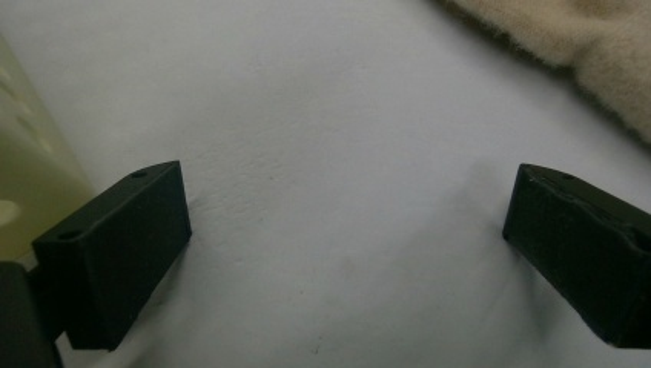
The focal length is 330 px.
Input: Is the surface at (341, 160) less than 4.7 cm away from where the picture was taken? Answer yes or no.
Output: No.
Input: does the surface at (545, 181) exceed 10 cm in distance from the camera
Answer yes or no.
Output: No.
Input: What's the spatial distance between the surface at (341, 160) and the surface at (52, 192)? Use centimeters.
Output: About 7.8 cm.
Input: What's the camera depth reading for the surface at (52, 192)? Use centimeters.
Output: About 8.2 cm.
